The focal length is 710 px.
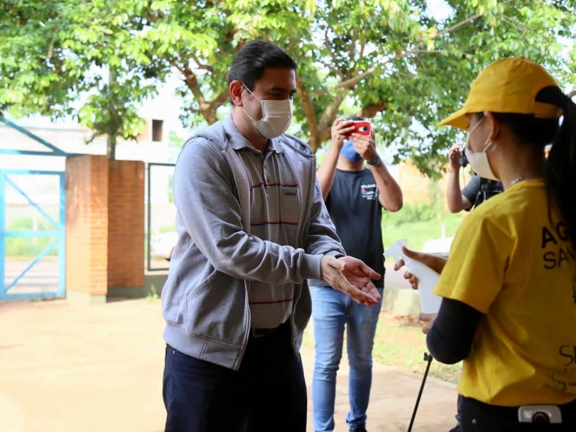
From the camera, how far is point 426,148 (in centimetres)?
1043

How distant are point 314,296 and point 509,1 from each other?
20.2ft

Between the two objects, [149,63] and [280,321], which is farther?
[149,63]

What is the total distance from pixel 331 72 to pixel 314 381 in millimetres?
6514

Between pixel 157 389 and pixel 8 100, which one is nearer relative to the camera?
pixel 157 389

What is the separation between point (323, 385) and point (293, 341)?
1683 mm

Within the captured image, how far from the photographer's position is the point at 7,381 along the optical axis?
20.6 feet

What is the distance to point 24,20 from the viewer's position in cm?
988

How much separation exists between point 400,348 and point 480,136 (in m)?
6.40

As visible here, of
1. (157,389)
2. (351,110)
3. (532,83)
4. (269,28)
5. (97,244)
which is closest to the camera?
(532,83)

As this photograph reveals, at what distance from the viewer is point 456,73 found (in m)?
9.36

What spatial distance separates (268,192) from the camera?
251 cm

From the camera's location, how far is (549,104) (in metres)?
1.81

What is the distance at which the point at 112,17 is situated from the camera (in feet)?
28.7

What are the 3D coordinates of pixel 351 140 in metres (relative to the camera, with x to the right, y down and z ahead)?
(0.37, -0.45, 4.19)

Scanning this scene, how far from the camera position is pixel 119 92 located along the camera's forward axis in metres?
9.62

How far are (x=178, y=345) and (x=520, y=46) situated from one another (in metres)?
7.23

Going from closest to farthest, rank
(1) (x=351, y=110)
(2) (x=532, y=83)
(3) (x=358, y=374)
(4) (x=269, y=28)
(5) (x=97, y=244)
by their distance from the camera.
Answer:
(2) (x=532, y=83) < (3) (x=358, y=374) < (4) (x=269, y=28) < (5) (x=97, y=244) < (1) (x=351, y=110)

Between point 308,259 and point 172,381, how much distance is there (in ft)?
2.07

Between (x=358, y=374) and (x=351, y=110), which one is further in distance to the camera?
(x=351, y=110)

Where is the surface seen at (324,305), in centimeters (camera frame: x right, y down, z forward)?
(21, 53, 420)

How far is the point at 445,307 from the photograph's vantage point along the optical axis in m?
1.75

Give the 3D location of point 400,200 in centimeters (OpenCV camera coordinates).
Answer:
(69, -9, 438)
